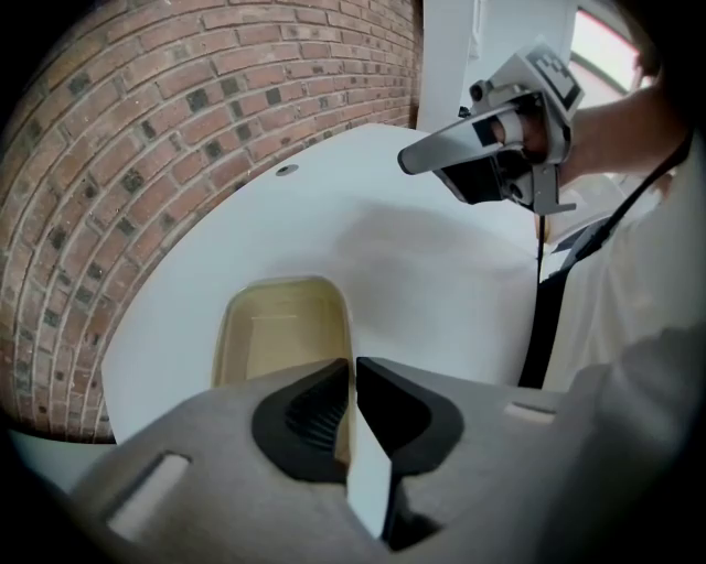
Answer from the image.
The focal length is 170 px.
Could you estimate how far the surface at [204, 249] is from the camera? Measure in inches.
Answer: I'd estimate 9.5 in.
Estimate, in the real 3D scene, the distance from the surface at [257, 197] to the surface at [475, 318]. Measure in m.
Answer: My estimate is 0.424 m.
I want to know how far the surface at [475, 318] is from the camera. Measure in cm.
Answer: Around 15.9 cm.
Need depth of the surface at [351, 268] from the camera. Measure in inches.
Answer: It's about 7.8 in away.
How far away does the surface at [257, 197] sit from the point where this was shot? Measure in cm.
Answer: It's 30.0 cm away.
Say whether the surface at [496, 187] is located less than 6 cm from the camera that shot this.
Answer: no
